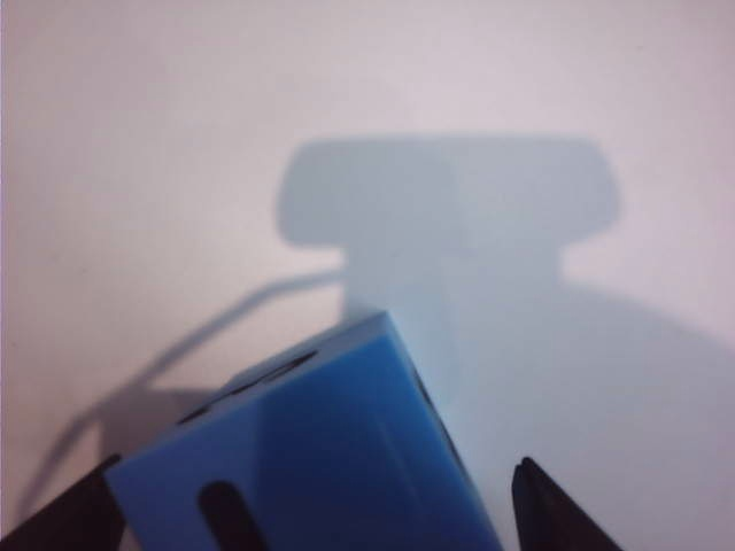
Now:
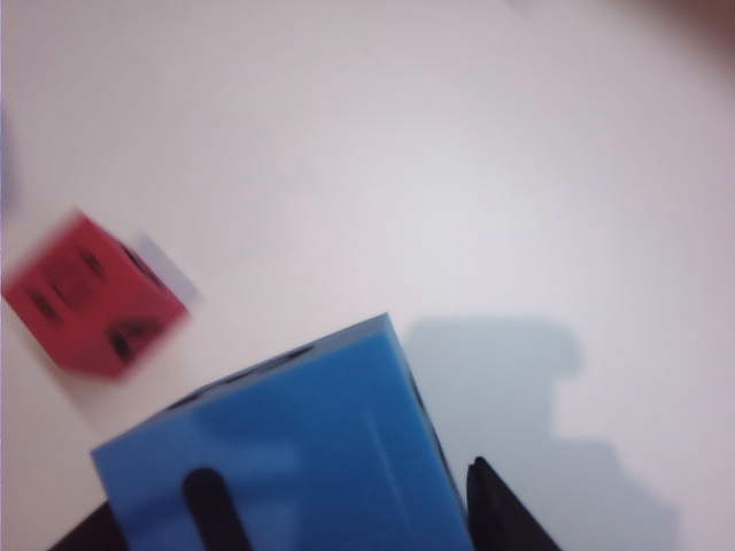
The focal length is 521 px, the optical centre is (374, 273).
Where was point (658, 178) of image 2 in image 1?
out of view
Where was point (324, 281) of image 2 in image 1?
out of view
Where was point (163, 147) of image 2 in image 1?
out of view
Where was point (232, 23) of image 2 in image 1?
out of view
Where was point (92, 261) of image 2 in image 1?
out of view
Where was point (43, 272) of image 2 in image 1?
out of view
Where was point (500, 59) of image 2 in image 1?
out of view
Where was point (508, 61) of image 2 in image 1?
out of view
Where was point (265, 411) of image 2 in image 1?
moved
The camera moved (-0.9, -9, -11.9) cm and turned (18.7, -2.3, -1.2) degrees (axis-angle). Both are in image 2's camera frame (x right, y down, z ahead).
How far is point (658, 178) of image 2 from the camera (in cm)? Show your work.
In image 1: out of view, so can't triangulate
Depth ≈ 29.2 cm
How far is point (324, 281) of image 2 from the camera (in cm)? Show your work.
In image 1: out of view, so can't triangulate
Depth ≈ 28.8 cm
